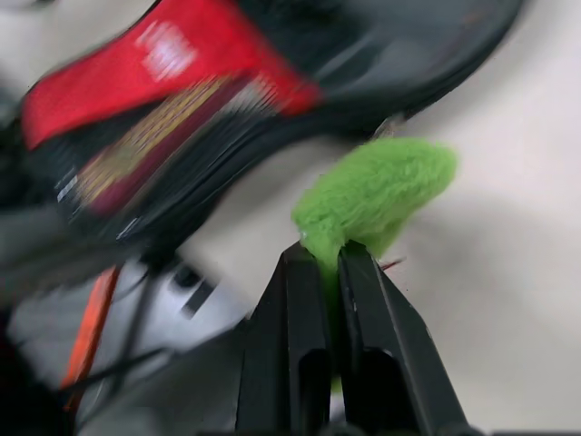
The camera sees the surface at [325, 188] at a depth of 3 inches.
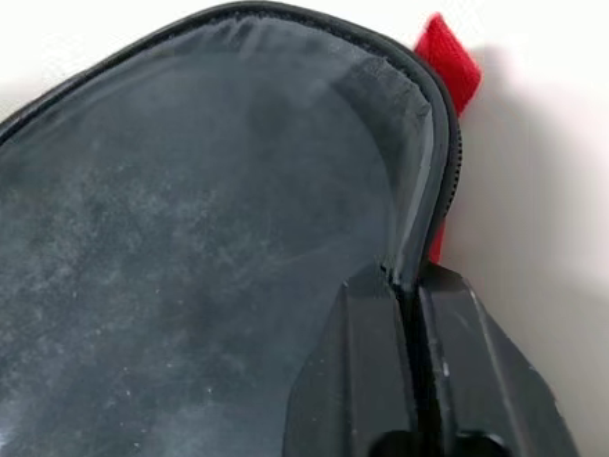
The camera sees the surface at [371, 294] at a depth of 3 inches.
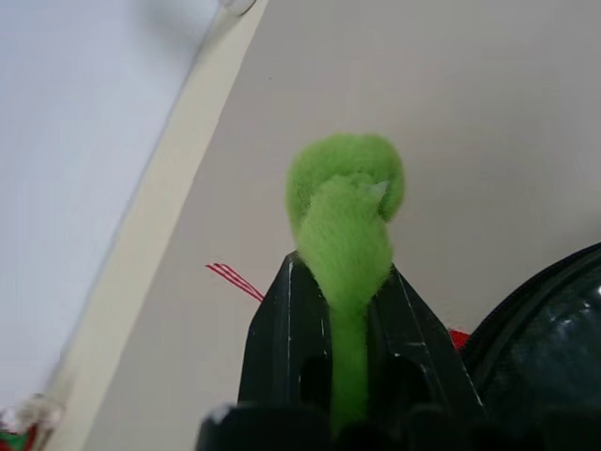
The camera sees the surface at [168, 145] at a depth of 23 inches.
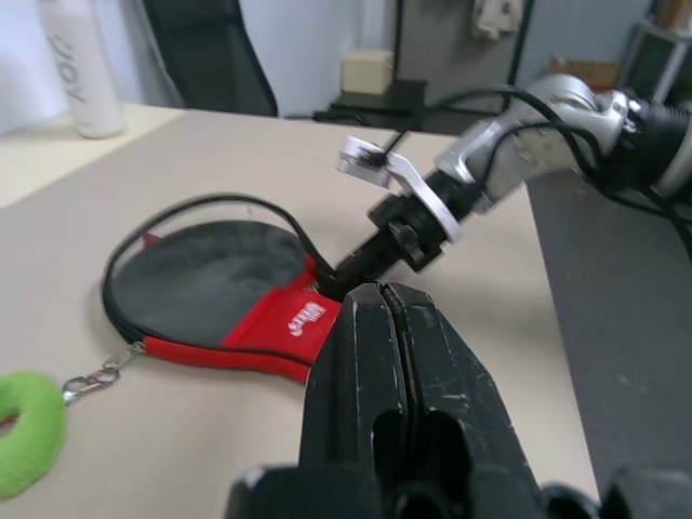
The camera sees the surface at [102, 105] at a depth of 27 inches.
